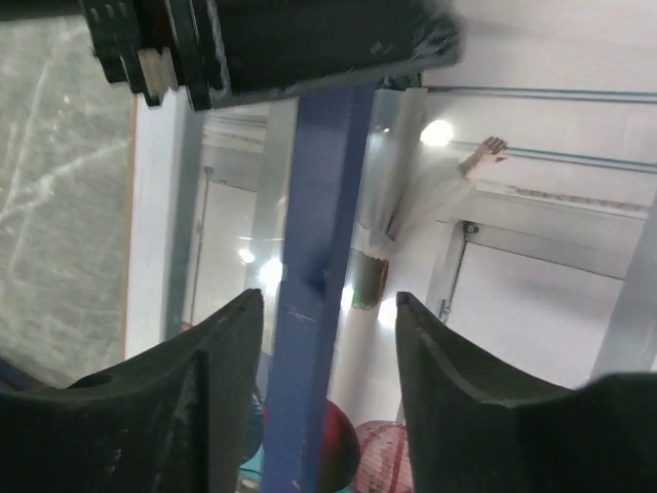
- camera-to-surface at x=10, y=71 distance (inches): 11.6
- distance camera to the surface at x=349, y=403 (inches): 9.1
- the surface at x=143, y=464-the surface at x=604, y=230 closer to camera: surface at x=143, y=464
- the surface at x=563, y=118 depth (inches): 6.6
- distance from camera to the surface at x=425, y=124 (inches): 7.5
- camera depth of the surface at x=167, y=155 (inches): 9.8
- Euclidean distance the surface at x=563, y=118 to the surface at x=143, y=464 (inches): 7.0
